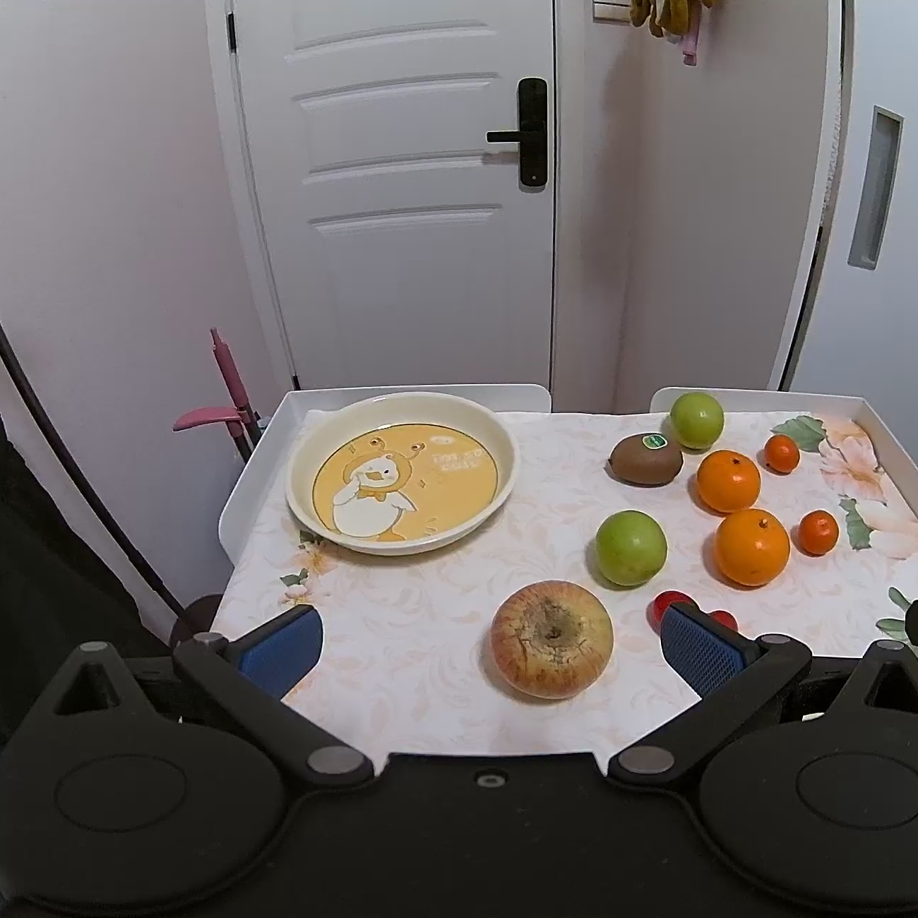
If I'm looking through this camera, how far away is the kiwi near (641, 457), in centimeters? 44.3
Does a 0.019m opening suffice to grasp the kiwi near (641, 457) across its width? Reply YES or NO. NO
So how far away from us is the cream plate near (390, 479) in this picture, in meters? 0.463
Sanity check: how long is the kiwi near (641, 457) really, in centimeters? 6.6
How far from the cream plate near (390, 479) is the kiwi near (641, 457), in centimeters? 22.1
